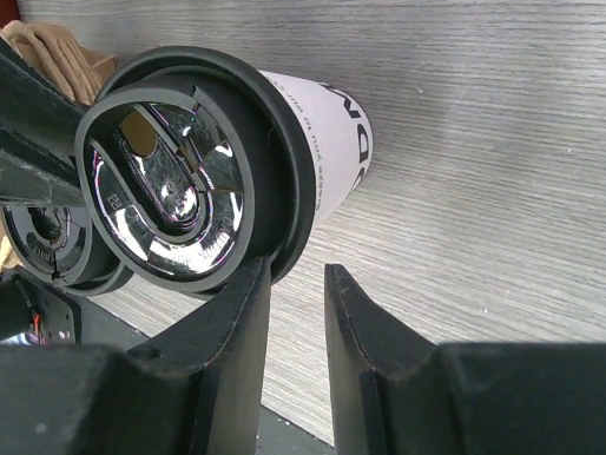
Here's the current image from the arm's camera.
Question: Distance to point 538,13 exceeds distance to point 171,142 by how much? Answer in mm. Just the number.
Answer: 41

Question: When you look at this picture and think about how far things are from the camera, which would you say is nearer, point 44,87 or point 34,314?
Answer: point 44,87

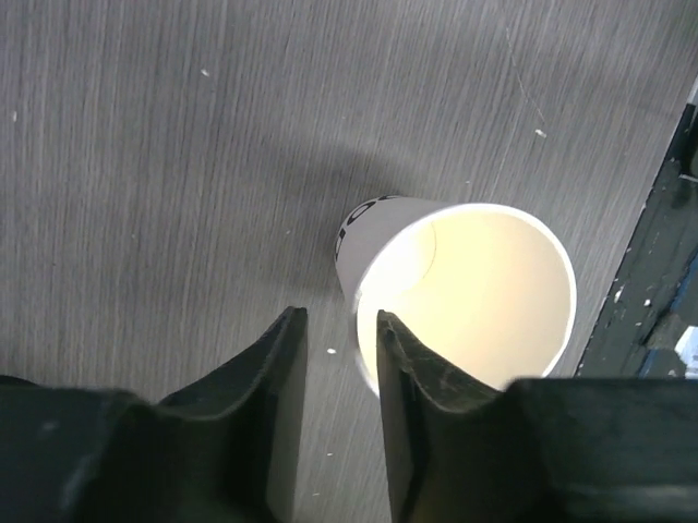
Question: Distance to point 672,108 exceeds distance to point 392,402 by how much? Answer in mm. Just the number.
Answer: 176

